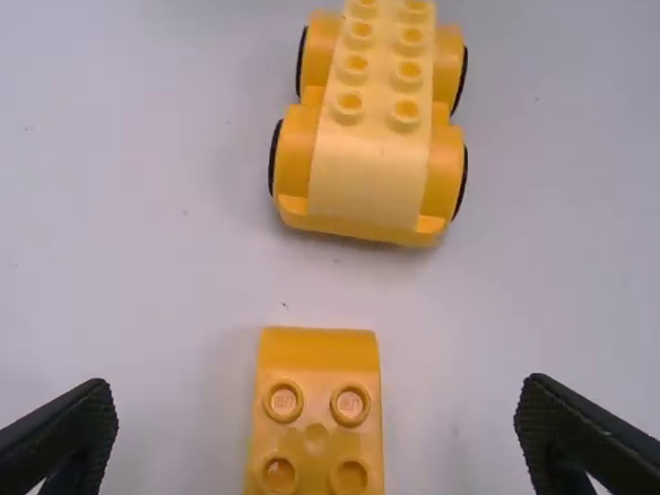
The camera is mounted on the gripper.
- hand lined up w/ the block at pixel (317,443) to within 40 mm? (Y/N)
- Y
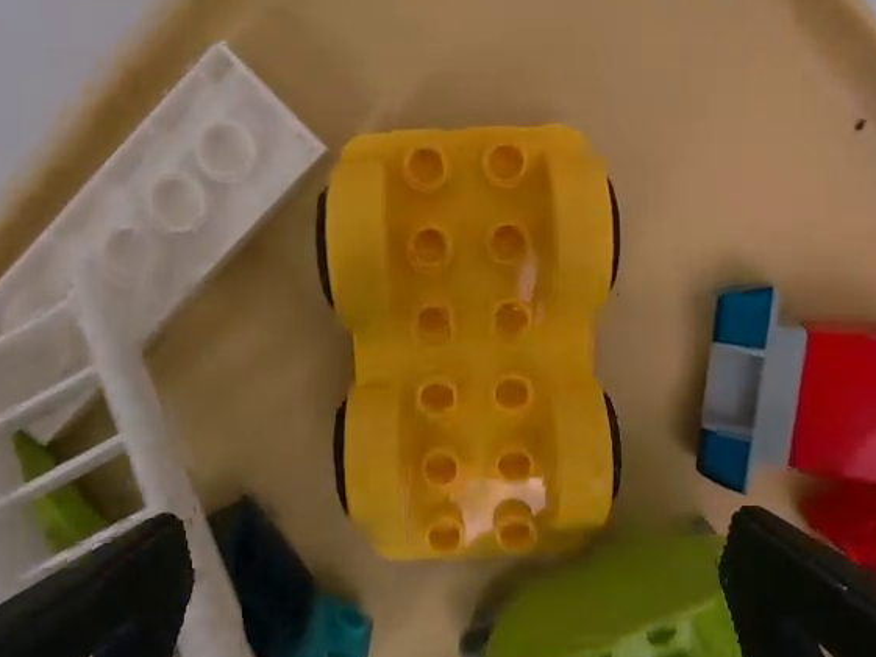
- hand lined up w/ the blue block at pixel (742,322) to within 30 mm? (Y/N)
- N
